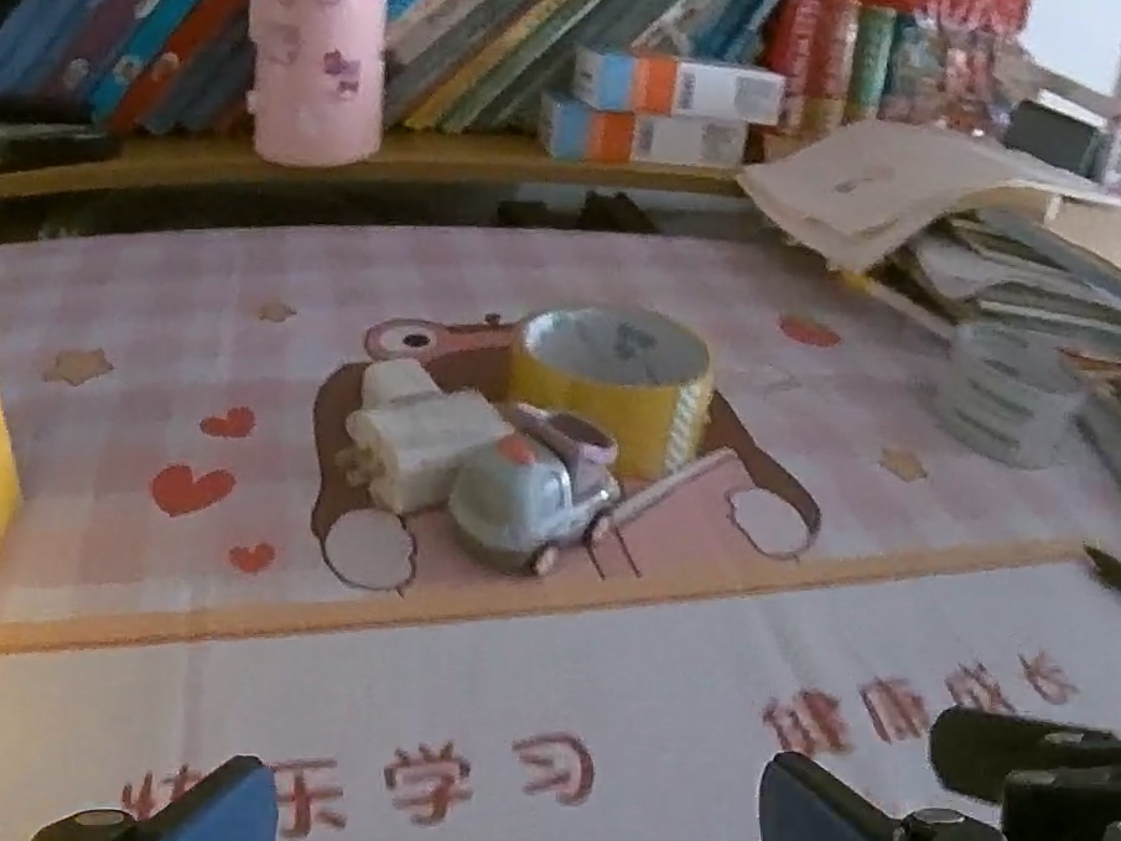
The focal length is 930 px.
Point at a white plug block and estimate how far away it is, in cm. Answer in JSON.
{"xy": [409, 440], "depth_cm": 34.5}
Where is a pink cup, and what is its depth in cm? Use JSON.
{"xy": [320, 43], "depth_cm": 50.7}
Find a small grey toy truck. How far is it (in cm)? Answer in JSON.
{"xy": [536, 502], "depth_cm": 31.7}
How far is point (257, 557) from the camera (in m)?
0.326
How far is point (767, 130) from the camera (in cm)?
67.2
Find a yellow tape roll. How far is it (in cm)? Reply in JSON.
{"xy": [613, 388], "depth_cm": 36.3}
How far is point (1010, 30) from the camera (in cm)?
63.7
